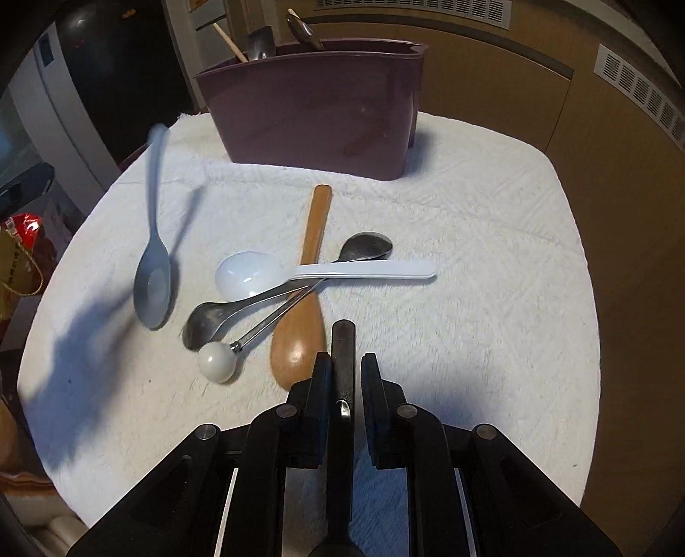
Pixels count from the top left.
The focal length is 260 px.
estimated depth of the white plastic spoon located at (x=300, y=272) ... 14.9 cm
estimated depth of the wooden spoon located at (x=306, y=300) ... 14.4 cm
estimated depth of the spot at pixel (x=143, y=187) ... 23.8 cm
